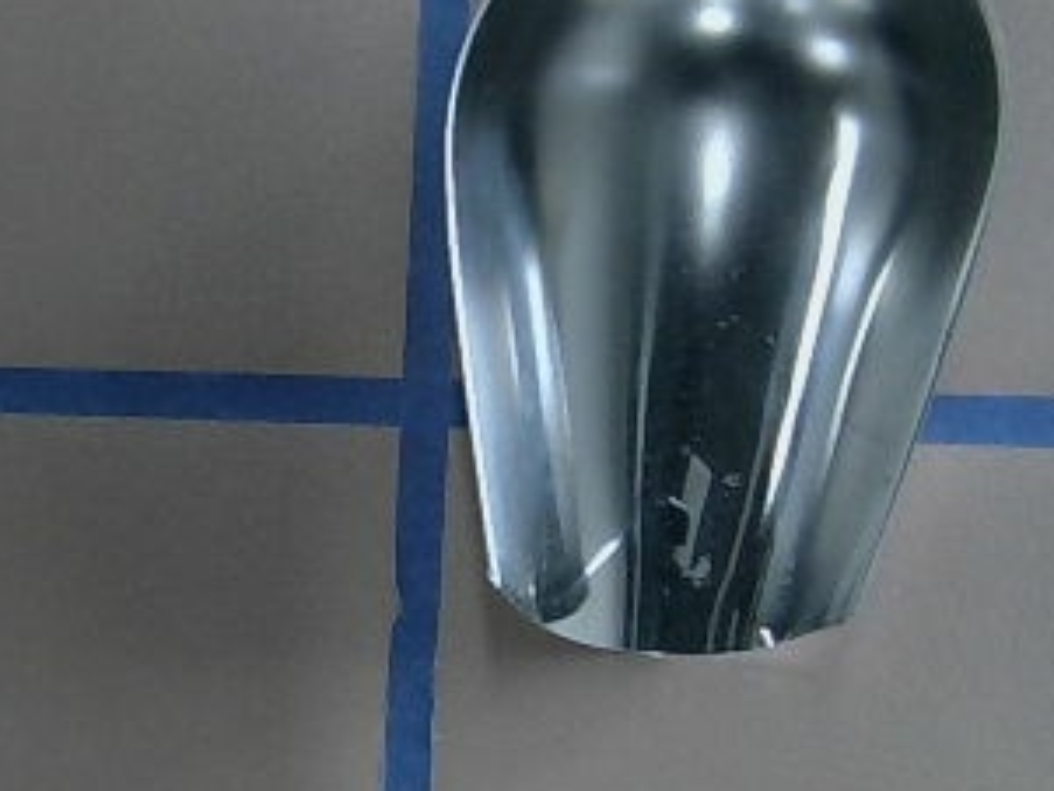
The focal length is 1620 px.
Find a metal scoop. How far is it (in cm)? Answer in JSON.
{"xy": [723, 253], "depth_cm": 30.0}
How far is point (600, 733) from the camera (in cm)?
33.3
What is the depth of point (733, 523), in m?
0.31
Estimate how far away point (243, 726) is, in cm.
34.1
